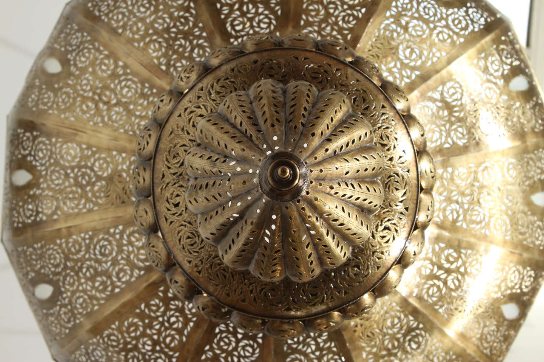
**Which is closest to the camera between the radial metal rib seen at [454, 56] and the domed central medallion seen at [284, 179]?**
the domed central medallion

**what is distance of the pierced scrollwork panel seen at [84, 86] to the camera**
~31.6 inches

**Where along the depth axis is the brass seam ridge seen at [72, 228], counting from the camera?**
~31.3 inches

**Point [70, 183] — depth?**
~31.4 inches

